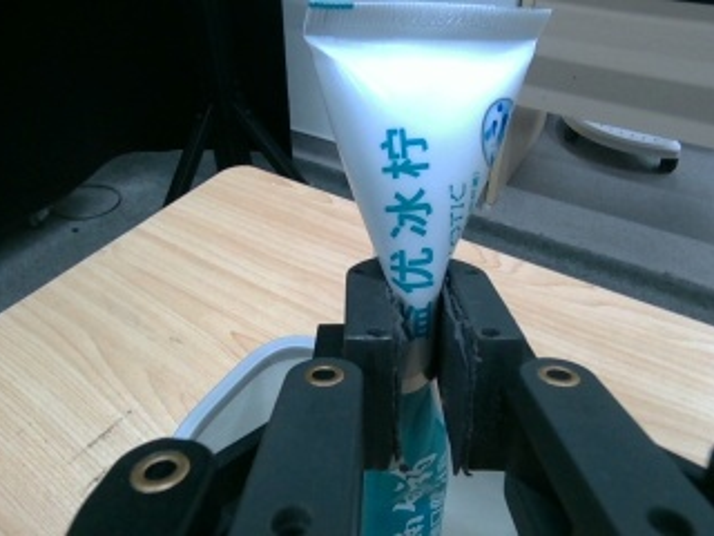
Prompt: Let me know the depth of pixel <309, 204>. In cm, please.
Response: 46.8

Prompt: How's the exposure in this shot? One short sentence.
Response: The upper part of the white object in the middle is bright and washed out, while the upper left background is very dark.

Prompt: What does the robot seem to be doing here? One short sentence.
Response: The gripper is holding a tube upright over a light-coloured container, likely picking it up or placing it.

Prompt: For this image, determine the depth of the white container at pixel <235, 407>. In cm, please.
Response: 18.9

Prompt: Taking 21 cm as the threshold, is pixel <12, 365> beyond it from the camera?
Response: yes

Prompt: Report the depth value at the white tube at pixel <422, 146>. In cm, please.
Response: 7.9

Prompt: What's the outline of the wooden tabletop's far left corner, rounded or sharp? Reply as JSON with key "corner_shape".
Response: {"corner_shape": "rounded"}

